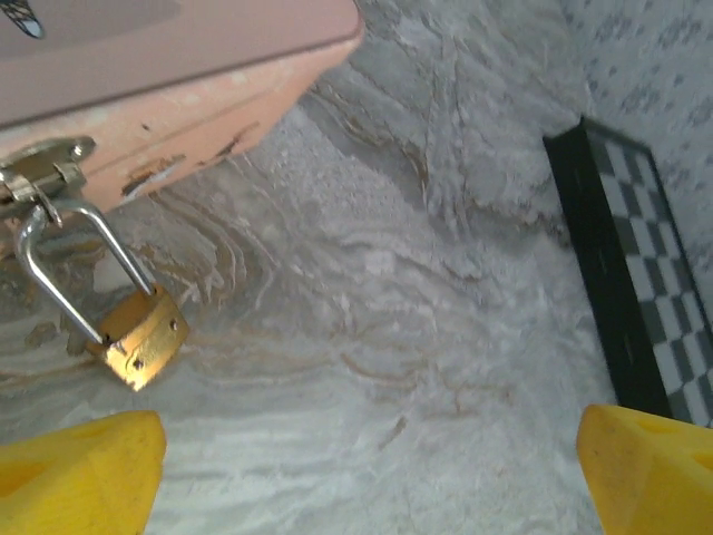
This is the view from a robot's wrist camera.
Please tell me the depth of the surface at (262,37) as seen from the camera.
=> About 128 millimeters from the camera.
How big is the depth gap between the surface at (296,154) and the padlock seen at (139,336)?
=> Approximately 93 millimeters.
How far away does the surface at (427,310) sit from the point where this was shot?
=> Maybe 265 millimeters.
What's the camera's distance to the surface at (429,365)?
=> The camera is 254 millimeters from the surface at (429,365).
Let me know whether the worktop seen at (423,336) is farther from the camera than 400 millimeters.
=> Nope.
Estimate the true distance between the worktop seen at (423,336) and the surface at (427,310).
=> That's roughly 16 millimeters.
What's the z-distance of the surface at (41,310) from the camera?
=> About 148 millimeters from the camera.
